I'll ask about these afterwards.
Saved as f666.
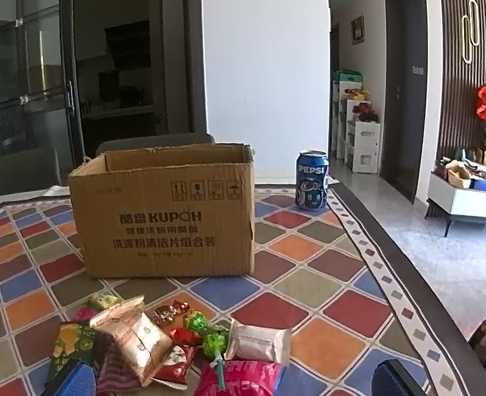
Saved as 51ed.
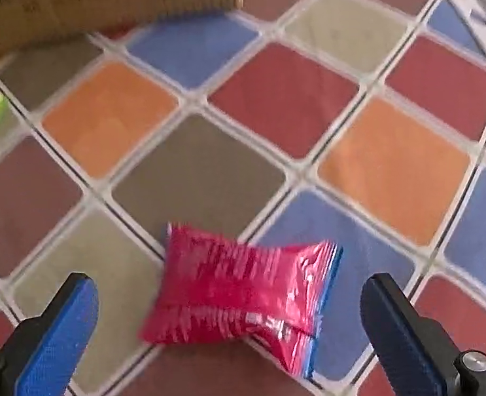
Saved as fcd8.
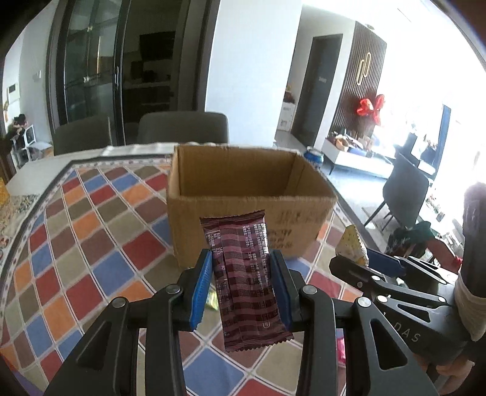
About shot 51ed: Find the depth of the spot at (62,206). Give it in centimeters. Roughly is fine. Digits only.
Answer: 20
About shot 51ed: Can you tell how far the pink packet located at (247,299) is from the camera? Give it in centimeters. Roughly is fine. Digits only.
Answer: 15
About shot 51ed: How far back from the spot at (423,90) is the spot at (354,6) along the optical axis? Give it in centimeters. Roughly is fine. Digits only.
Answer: 4
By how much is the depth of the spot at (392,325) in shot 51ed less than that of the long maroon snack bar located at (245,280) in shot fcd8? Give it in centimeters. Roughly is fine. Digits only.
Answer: 2
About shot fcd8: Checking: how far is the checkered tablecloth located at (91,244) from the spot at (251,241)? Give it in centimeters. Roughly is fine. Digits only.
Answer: 34
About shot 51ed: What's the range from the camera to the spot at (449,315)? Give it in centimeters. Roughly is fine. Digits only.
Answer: 16
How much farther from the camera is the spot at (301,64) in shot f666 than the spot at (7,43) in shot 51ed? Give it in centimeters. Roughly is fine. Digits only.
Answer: 127
